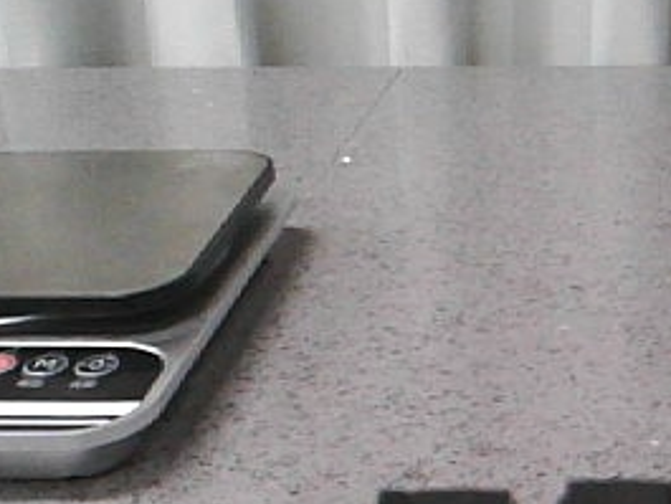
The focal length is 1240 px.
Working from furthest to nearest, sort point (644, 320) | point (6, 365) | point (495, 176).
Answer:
point (495, 176) → point (644, 320) → point (6, 365)

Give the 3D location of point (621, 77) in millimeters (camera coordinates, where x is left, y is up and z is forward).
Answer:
(-173, 106, 740)

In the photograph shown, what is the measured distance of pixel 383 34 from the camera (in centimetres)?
80.5

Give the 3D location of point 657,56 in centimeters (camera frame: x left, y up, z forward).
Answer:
(-20.1, 12.3, 76.5)

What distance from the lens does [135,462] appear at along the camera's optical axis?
0.354m

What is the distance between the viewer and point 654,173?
21.90 inches

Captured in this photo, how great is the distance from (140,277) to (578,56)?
46.6cm

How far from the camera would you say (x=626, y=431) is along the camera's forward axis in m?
0.343

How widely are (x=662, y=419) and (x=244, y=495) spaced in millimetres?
118

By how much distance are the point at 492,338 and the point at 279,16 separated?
46.1cm

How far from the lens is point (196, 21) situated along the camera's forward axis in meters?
0.819

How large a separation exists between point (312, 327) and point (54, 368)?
0.095 m

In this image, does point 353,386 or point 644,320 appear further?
point 644,320

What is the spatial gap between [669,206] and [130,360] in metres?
0.254

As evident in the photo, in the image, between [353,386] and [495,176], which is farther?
[495,176]

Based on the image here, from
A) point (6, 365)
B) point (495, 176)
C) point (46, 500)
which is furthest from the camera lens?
point (495, 176)

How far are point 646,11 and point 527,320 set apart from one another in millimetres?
401

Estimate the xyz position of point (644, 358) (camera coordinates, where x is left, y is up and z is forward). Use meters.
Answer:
(-0.097, -0.034, 0.384)

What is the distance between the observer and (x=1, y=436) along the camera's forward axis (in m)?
0.333

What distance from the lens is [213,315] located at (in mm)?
390

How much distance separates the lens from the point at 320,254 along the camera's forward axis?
1.611 feet

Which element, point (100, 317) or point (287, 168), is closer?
point (100, 317)

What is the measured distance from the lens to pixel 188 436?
0.363 metres
